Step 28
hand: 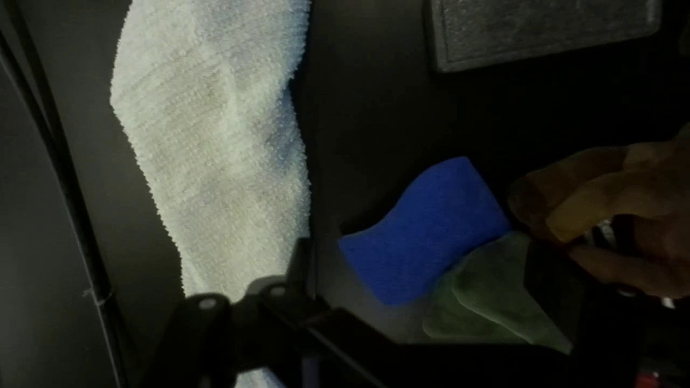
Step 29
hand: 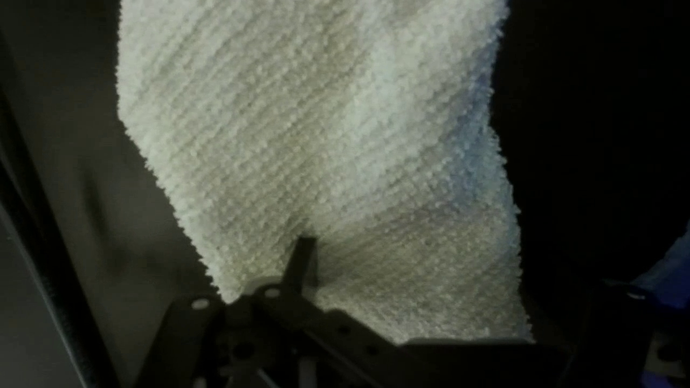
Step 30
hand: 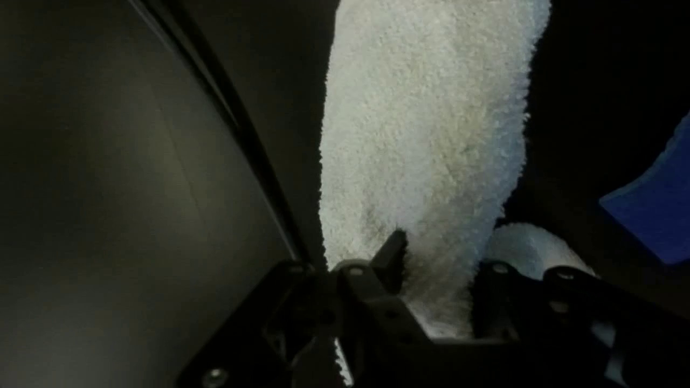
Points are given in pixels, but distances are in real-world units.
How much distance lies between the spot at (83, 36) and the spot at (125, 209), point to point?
Around 0.117 m, point to point.
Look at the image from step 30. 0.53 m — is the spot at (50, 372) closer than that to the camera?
yes
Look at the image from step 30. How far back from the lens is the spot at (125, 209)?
Around 0.291 m.
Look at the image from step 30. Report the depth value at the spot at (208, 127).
It's roughly 0.261 m from the lens.
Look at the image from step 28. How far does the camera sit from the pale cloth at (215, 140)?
It's roughly 0.262 m from the lens.
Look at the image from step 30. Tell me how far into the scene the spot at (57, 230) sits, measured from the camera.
0.303 m or so.
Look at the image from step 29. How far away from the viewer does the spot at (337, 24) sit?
I'd estimate 0.121 m.
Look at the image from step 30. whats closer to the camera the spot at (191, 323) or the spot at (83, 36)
The closer one is the spot at (83, 36).
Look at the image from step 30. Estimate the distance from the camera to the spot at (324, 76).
The camera is 0.244 m from the spot at (324, 76).
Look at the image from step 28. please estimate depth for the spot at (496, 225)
The spot at (496, 225) sits about 0.272 m away.
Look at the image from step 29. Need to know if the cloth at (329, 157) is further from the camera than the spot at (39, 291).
no
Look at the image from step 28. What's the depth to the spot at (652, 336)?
Around 0.100 m.
